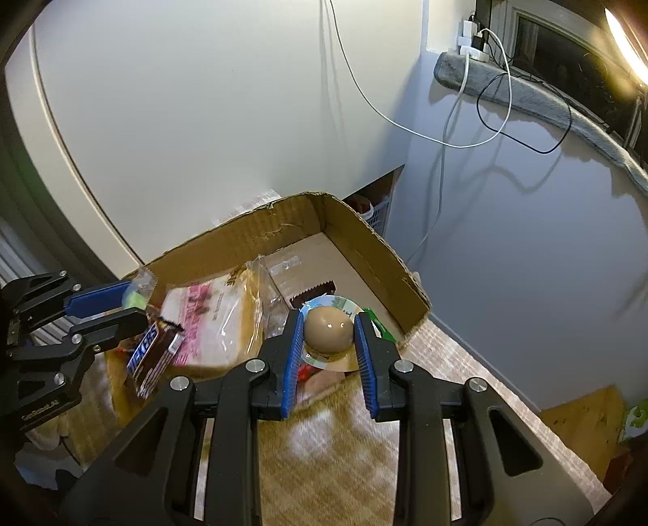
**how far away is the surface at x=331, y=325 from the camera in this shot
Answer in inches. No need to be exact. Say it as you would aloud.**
Five inches.

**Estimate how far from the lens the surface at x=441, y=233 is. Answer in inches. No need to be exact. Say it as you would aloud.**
Twenty-five inches.

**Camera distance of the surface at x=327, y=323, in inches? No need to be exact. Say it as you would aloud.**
Five inches.

